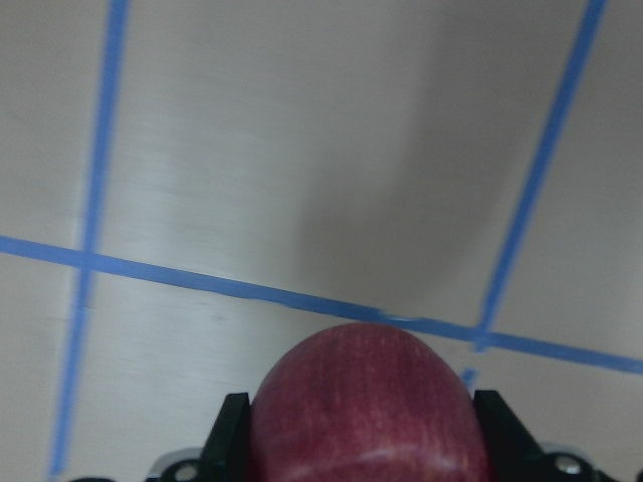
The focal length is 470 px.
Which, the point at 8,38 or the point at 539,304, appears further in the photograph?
the point at 539,304

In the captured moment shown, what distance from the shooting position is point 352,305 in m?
0.295

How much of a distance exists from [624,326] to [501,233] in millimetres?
110

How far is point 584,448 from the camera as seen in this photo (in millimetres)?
336

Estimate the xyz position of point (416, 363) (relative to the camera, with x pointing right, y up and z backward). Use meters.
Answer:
(0.026, -0.037, -0.140)

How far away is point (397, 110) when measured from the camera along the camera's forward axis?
25.8 cm

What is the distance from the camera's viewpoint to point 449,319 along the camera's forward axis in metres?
0.300

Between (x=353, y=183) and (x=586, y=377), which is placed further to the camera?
(x=586, y=377)

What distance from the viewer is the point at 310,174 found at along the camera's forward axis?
26.8cm

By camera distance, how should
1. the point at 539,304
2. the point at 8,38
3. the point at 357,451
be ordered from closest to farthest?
the point at 357,451 → the point at 8,38 → the point at 539,304

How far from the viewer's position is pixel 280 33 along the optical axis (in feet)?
0.801

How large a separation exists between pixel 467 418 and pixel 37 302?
0.269m

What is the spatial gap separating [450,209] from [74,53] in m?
0.221

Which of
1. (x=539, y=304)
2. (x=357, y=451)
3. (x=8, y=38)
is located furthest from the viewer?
(x=539, y=304)

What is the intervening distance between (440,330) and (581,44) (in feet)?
0.598

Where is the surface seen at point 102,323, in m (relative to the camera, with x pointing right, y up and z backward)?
(-0.142, -0.052, -0.294)

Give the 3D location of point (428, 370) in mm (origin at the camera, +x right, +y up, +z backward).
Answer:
(29, -39, -140)

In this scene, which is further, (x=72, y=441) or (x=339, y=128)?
(x=72, y=441)

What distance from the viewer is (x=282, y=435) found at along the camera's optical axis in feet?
0.408

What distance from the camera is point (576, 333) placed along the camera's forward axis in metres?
0.306

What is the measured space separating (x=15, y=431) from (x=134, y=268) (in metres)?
0.150

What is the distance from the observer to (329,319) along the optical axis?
0.298 m

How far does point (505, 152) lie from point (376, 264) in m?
0.099
